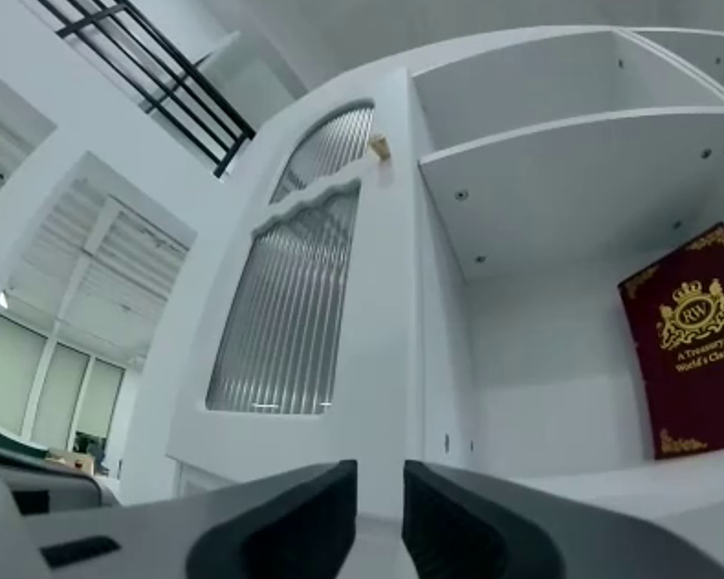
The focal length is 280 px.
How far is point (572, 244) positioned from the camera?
357 millimetres

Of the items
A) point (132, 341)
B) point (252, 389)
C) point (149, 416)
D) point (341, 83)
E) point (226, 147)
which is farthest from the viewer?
point (132, 341)

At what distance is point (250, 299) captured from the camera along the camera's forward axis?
317 mm

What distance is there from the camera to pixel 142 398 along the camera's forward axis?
3.366 feet

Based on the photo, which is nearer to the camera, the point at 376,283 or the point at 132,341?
the point at 376,283

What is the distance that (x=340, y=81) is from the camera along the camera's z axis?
6.182ft

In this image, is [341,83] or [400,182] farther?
[341,83]

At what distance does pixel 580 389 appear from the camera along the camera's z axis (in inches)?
11.69

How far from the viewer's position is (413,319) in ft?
0.596

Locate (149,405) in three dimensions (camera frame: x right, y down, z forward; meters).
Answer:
(-0.900, 0.458, 0.943)

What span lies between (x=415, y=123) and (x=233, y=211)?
1.321m

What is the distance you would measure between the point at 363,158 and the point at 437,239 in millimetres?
135

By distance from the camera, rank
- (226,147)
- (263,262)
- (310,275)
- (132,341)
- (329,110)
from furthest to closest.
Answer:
(132,341), (226,147), (329,110), (263,262), (310,275)

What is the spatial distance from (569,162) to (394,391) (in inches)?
12.36

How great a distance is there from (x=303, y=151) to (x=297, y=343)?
1.303 ft

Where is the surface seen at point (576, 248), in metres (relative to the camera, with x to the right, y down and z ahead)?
(0.330, -0.073, 0.362)

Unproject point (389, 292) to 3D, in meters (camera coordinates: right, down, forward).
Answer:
(0.020, 0.002, 0.201)

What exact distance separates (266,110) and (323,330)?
5.808 meters

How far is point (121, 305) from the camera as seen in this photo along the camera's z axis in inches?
118.72

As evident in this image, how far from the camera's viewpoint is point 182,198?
1.530 m

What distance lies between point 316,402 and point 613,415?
14.74 inches

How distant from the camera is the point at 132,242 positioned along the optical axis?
200.1 cm

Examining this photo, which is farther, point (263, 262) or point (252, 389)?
point (263, 262)
